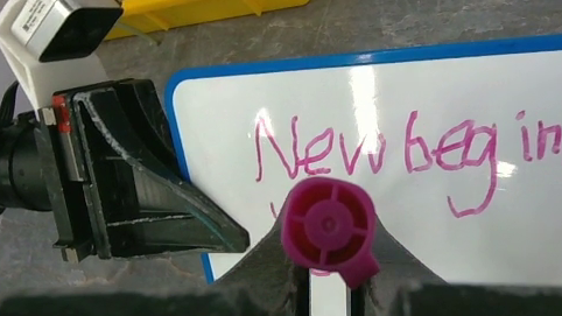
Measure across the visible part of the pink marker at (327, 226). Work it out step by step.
Real size ≈ 1.6 cm
Endpoints: (324, 177), (331, 270)
Size in pixels = √((331 - 324)² + (270 - 177)²) = 93 px
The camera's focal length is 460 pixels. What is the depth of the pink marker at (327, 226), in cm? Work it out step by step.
Distance = focal length × real size / size in pixels = 460 × 1.6 / 93 = 7.9 cm
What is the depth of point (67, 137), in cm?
24.9
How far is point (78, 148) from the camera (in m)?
0.25
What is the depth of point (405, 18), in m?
0.38
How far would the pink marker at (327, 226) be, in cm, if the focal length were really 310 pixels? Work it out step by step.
Distance = focal length × real size / size in pixels = 310 × 1.6 / 93 = 5.3 cm
